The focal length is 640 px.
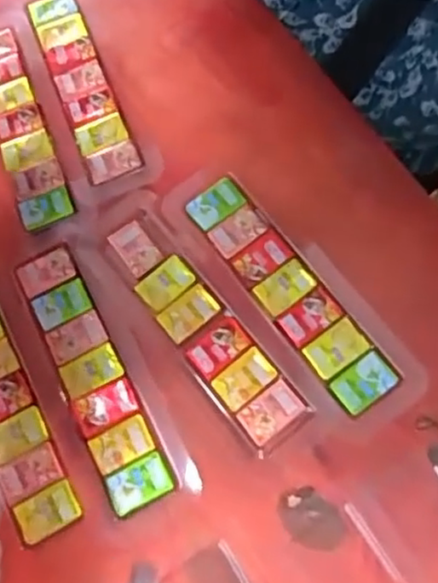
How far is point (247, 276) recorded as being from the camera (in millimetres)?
295

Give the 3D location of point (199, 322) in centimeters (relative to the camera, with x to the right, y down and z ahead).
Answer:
(-0.9, 1.3, 29.1)

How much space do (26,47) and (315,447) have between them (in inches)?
9.74

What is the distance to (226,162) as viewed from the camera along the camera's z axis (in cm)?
31.3

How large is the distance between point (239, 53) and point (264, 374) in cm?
17.1

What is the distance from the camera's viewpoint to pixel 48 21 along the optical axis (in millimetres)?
331

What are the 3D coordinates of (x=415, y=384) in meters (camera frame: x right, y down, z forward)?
(0.081, 0.037, 0.281)

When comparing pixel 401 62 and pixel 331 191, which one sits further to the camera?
pixel 401 62

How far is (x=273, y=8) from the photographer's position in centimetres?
34.4

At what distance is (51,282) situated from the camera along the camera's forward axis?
29.7 cm

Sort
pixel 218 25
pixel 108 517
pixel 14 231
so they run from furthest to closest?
1. pixel 218 25
2. pixel 14 231
3. pixel 108 517

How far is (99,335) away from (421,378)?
0.457 feet

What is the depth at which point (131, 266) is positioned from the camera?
0.981 ft

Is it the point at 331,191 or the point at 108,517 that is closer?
the point at 108,517

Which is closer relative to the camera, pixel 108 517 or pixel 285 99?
pixel 108 517

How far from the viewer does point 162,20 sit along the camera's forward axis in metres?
0.343

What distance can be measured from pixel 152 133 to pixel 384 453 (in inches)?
7.07

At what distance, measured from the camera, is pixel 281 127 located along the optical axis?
1.062 feet

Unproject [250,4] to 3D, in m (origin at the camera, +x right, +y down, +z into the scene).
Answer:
(0.018, -0.160, 0.343)

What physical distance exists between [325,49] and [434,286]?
0.150 meters

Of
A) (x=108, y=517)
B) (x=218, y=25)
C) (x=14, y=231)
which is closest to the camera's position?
(x=108, y=517)

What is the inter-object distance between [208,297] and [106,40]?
155 millimetres

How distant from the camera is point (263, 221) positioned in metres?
0.301
